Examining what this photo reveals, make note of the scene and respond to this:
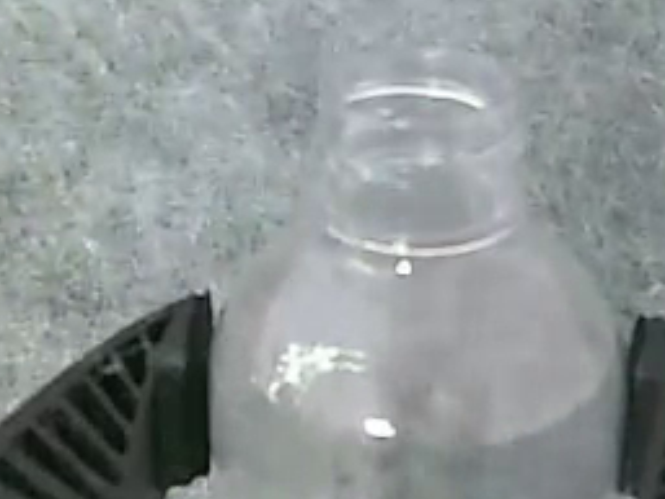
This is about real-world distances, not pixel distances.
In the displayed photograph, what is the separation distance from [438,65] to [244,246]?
0.160 feet

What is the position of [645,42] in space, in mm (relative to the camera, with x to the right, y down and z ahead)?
(58, -38, 213)

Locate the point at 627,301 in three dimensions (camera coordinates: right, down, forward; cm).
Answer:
(5.0, 0.9, 19.9)

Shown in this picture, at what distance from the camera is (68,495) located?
103 mm

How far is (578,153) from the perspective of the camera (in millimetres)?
206

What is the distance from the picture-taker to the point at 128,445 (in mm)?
112

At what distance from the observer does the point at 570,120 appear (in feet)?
0.68

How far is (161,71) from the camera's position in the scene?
0.687ft

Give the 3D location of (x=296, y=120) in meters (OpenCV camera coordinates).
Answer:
(-0.006, -0.023, 0.207)

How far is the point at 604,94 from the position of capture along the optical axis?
209 millimetres

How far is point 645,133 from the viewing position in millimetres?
208

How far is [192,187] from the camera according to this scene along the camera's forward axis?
20.4 centimetres

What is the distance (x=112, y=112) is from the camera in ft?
0.68
